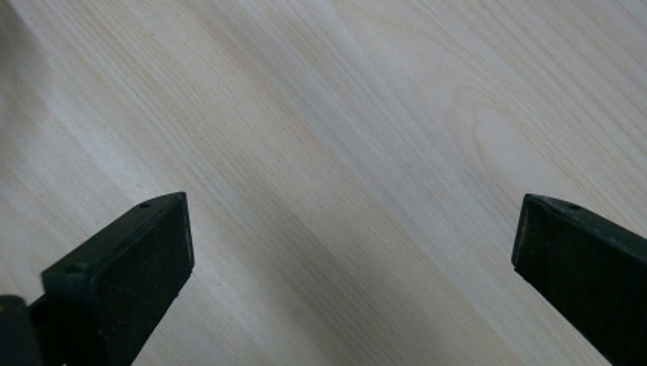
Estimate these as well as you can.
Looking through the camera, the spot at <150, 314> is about 73 mm away.
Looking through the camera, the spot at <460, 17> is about 167 mm away.
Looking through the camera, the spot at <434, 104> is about 160 mm away.
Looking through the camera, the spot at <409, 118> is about 158 mm away.
